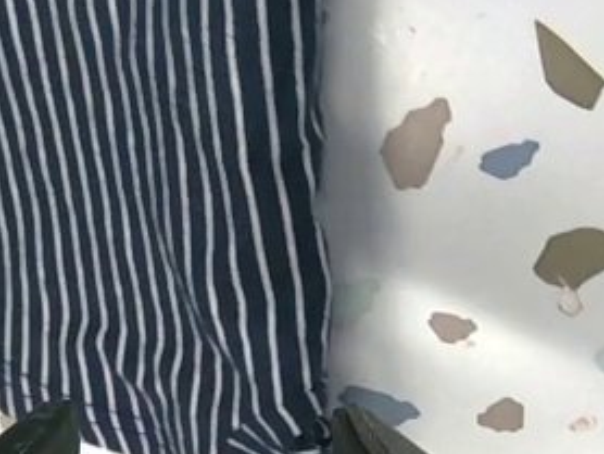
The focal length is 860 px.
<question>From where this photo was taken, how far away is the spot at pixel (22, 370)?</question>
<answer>9.5 in.</answer>
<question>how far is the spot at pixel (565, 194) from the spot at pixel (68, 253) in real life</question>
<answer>4.9 in.</answer>
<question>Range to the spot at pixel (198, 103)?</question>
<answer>7.6 in.</answer>
